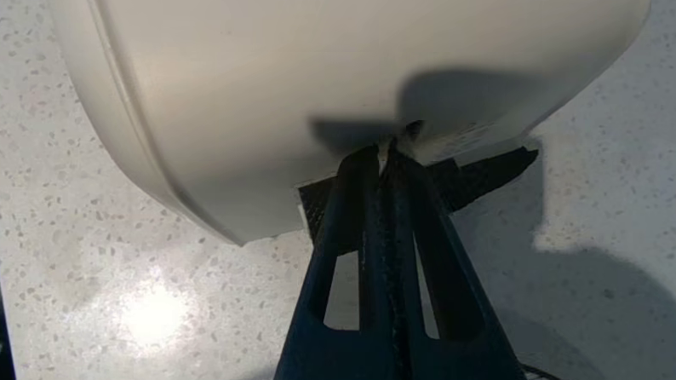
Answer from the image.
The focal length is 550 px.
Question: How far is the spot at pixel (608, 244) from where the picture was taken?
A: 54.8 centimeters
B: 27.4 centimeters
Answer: B

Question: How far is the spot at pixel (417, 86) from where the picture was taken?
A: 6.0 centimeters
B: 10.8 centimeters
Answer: B

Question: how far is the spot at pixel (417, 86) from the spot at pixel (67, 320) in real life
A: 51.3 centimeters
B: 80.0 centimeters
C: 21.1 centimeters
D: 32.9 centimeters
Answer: C

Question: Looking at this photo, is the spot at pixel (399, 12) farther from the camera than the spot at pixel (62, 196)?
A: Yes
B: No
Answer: B

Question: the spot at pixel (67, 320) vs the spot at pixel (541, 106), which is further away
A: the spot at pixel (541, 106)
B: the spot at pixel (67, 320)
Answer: B

